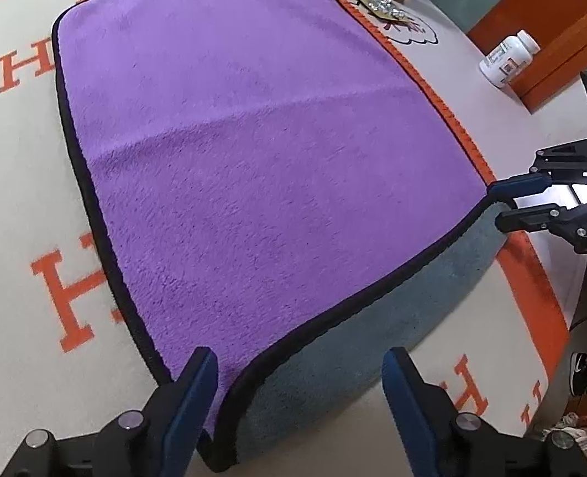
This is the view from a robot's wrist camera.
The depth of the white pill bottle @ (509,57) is 36.6 cm.
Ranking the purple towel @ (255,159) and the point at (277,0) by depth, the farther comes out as the point at (277,0).
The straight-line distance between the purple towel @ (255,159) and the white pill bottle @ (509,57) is 43.7 cm.
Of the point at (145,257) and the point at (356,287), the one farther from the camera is the point at (356,287).
